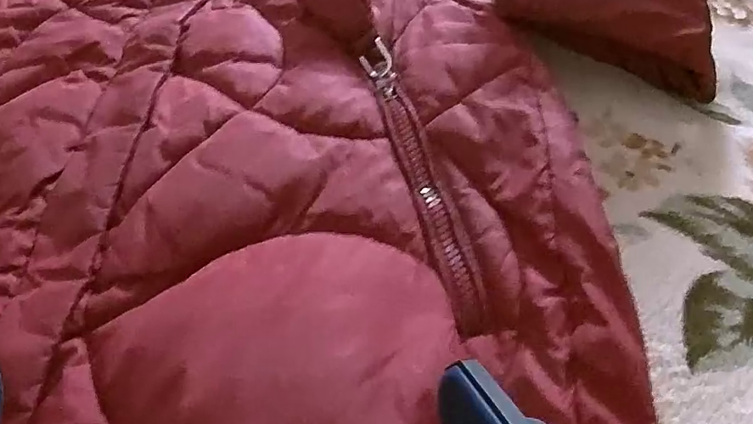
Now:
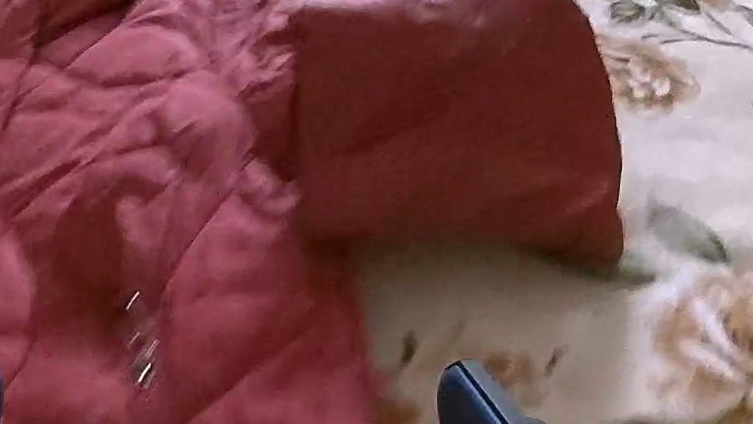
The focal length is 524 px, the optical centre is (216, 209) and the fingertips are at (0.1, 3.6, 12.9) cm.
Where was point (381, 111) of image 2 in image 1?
out of view
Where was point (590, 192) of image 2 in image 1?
[691, 27]
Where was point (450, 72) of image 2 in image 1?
out of view
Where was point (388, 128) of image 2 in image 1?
out of view
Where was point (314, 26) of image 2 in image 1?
out of view
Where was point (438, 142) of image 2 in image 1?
out of view
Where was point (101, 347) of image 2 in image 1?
[351, 70]
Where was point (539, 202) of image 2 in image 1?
[657, 24]
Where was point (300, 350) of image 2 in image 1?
[516, 75]
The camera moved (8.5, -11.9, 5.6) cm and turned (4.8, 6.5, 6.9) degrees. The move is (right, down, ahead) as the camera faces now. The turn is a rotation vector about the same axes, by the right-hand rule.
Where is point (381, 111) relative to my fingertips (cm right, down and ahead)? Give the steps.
In image 1: out of view, so can't triangulate
Depth ≈ 21.1 cm
Right of the camera ≈ 7.0 cm
Down from the camera ≈ -4.1 cm
From the fingertips = (right, down, depth) - fingertips = (7.0, -4.1, 21.1) - (0.1, 3.6, 12.9) = (6.9, -7.7, 8.2) cm
Between the fingers? no
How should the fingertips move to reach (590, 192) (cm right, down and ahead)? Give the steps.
In image 1: (691, 27)
Lens distortion: too large to triangulate
Depth ≈ 19.7 cm
Right of the camera ≈ 17.3 cm
Down from the camera ≈ -0.8 cm
From the fingertips = (right, down, depth) - fingertips = (17.3, -0.8, 19.7) - (0.1, 3.6, 12.9) = (17.2, -4.4, 6.8) cm
Between the fingers? no
